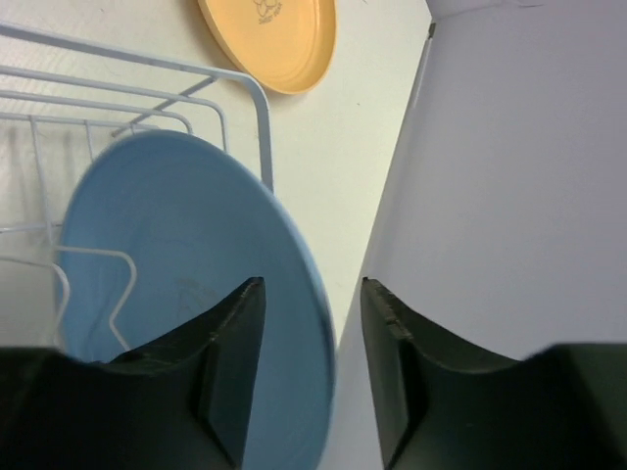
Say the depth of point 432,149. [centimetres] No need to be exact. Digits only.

64

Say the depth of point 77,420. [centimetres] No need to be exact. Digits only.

4

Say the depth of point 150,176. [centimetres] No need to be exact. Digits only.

19

